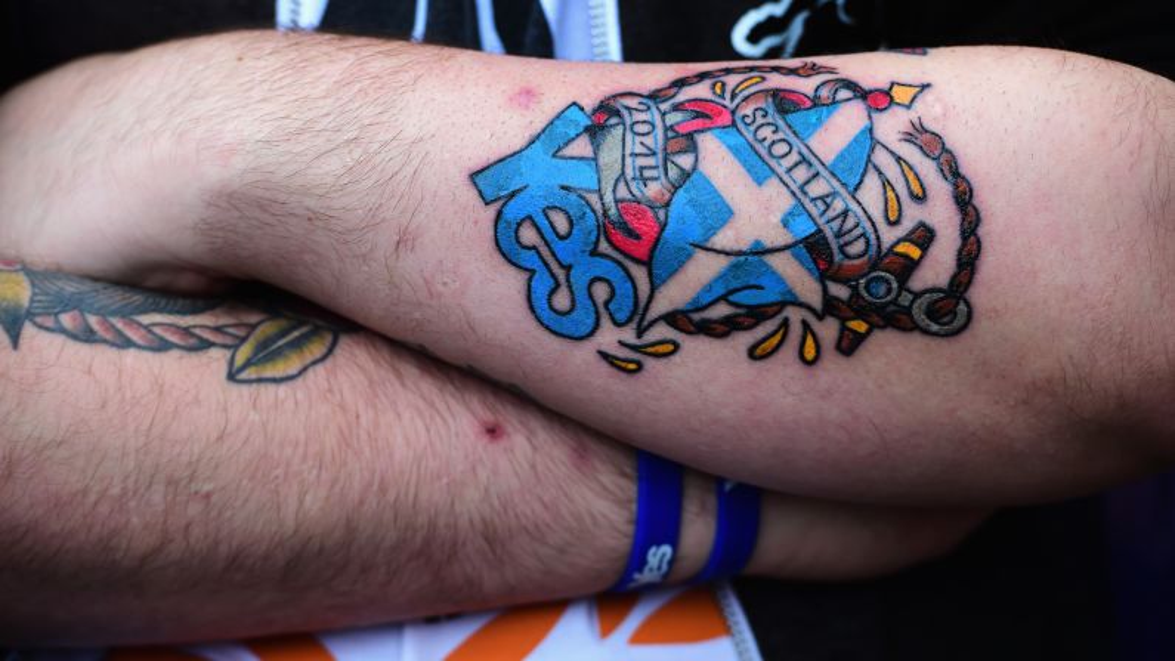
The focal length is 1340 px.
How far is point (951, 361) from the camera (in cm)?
37.2
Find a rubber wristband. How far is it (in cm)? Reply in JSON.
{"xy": [654, 522], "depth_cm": 41.4}
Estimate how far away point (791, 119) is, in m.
0.374
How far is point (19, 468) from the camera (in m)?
0.365
